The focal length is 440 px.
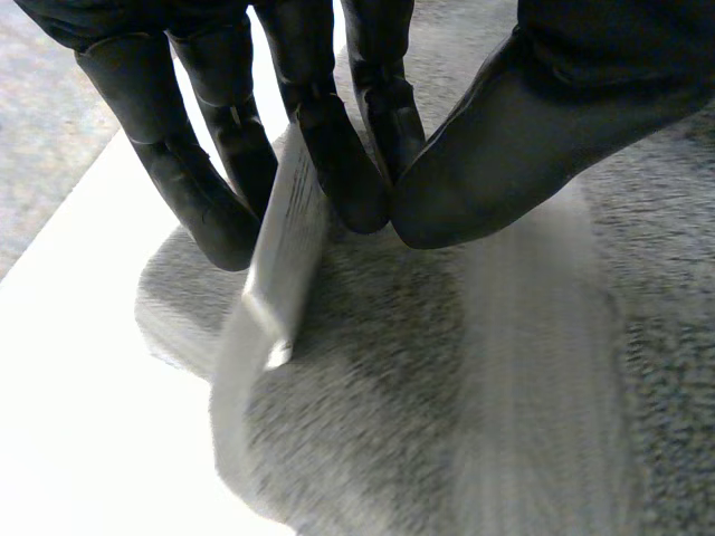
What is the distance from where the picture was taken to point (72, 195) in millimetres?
557

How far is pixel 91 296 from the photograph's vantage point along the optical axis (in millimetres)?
359

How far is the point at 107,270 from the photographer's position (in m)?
0.367

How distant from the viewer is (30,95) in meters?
0.515

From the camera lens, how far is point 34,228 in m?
0.556

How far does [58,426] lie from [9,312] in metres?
0.265

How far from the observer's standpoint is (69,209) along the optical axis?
1.740 feet

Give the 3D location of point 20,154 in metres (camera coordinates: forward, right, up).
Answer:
(0.526, -0.409, 0.142)

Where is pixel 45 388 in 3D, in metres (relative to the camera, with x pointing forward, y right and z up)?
(0.322, -0.232, -0.086)

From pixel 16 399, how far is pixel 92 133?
1.201 feet

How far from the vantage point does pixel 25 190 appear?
21.23 inches

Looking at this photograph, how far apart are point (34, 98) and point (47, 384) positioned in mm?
383

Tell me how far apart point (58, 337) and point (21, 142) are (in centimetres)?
31.3

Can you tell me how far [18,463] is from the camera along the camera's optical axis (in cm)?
28.7

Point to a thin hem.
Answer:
(284,233)
